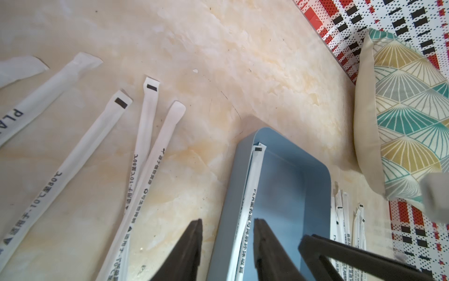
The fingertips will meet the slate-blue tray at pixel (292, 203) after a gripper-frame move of 4.3 in right, 4.7 in down and 4.9 in forward.
